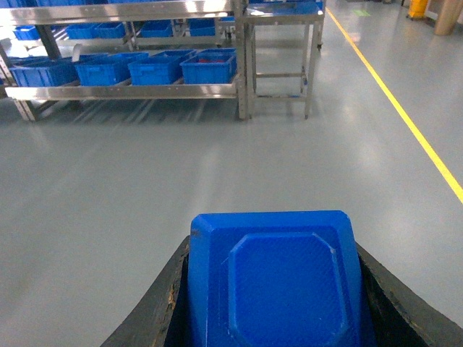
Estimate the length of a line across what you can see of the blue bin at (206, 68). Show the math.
Actual size ≈ 37.0 cm
Edge pixels: (182, 68), (233, 68)
Apparent size = 233 - 182 = 51 px
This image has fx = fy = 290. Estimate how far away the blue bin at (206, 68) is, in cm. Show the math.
Distance from the camera = focal length × actual size / apparent size = 290 × 37.0 / 51 = 210.4 cm
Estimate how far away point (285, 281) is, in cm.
7.1
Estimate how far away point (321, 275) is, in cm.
7.2
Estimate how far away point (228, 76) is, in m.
2.172
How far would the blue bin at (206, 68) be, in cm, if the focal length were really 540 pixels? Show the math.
Distance from the camera = focal length × actual size / apparent size = 540 × 37.0 / 51 = 391.8 cm
